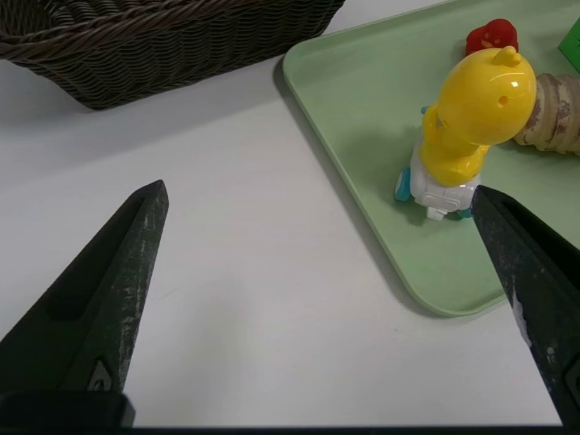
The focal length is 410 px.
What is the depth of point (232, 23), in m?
0.303
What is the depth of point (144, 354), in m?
0.254
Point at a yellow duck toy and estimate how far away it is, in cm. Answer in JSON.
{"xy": [480, 112], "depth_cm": 21.9}
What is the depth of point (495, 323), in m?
0.268
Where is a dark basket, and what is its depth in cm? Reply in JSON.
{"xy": [124, 37], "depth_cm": 25.5}
